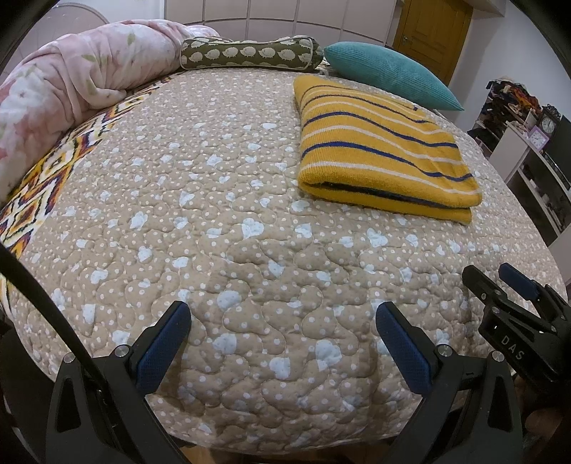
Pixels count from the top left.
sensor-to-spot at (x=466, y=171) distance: 182 mm
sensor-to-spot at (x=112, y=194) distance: 162 mm
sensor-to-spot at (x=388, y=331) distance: 94 mm
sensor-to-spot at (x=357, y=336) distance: 117 mm
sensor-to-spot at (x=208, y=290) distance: 123 mm
